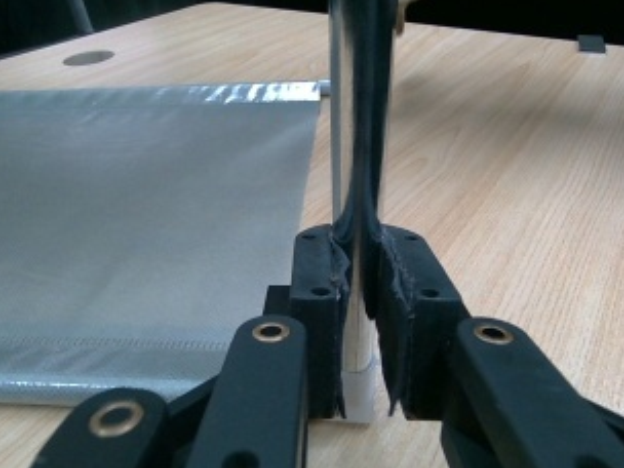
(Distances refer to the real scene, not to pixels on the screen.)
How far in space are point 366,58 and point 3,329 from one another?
17.3 cm

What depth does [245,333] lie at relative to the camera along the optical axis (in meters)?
0.070

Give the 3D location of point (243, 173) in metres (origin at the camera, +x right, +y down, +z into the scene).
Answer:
(-0.039, -0.034, 0.255)

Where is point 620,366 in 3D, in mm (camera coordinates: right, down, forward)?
(102, 44, 145)

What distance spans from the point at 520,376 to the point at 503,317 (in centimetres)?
11.2

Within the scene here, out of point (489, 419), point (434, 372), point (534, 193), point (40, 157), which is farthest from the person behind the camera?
point (40, 157)

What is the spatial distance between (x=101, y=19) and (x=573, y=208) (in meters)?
1.947

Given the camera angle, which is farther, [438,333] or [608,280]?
[608,280]

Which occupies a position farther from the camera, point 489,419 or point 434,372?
point 434,372

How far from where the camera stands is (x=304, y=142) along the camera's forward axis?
281 millimetres

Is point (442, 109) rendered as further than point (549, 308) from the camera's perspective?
Yes

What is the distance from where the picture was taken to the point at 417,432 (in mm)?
124

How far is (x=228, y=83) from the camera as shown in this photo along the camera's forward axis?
14.57 inches

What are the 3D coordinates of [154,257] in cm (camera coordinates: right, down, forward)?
(-7.0, 1.1, 20.0)

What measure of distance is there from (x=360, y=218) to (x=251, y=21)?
1.752 feet

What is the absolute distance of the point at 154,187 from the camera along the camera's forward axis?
248 mm

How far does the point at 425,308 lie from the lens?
7.5 cm

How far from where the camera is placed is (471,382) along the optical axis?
64 millimetres

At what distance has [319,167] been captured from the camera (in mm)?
257

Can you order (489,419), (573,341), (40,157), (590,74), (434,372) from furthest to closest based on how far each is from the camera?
(590,74), (40,157), (573,341), (434,372), (489,419)

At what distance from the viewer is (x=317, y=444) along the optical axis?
122 mm

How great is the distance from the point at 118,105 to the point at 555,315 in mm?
331

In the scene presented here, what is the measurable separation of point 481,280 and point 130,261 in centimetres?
15.0
